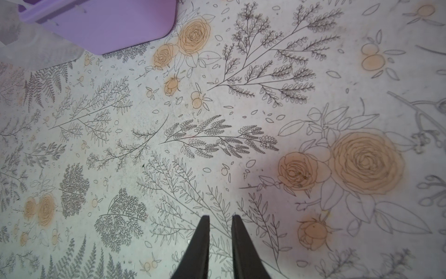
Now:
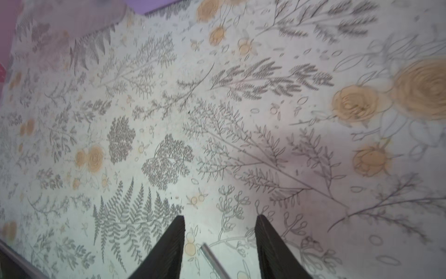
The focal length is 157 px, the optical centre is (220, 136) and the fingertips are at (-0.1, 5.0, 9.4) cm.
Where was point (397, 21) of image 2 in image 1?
[331, 91]
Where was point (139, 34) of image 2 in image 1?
[96, 75]
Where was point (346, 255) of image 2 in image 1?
out of view
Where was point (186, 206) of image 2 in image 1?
[139, 273]
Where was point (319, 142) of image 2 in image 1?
[267, 210]
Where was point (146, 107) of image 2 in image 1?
[101, 156]
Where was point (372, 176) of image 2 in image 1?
[316, 250]
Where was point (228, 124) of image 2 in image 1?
[182, 182]
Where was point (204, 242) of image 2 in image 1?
out of view
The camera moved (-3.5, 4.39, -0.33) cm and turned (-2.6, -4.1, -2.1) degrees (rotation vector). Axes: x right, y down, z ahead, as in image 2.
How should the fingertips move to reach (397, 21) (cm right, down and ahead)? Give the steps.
In image 1: (331, 91)
Lens distortion: small
With the camera's turn undone = (331, 91) rotated by (2.6, 4.1, 2.1) degrees = (352, 85)
Shift in y = 85 − 21 = 64 px
Pixels from centre = 85 − 136 = -51 px
Depth = (focal length × move down − pixels from centre × move ahead) ÷ shift = (157 × 4.39 − (-51) × (-0.33)) ÷ 64 = (689.23 − 16.83) ÷ 64 = 672.4 ÷ 64 = 10.5 cm
Right of the camera ≈ 11.9 cm
Down from the camera ≈ -7.2 cm
From the fingertips = (right, down, depth) − fingertips = (11.9, -7.2, 10.5) − (-0.1, 5.0, 9.4) = (12.0, -12.2, 1.1) cm
Between the fingers? no
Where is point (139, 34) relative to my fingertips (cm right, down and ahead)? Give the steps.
In image 1: (96, 75)
Lens distortion: small, but non-square pixels can throw off triangulation
Estimated depth ≈ 22.9 cm
Right of the camera ≈ -11.9 cm
Down from the camera ≈ -13.9 cm
From the fingertips = (right, down, depth) − fingertips = (-11.9, -13.9, 22.9) − (-0.1, 5.0, 9.4) = (-11.8, -18.9, 13.5) cm
Between the fingers? no
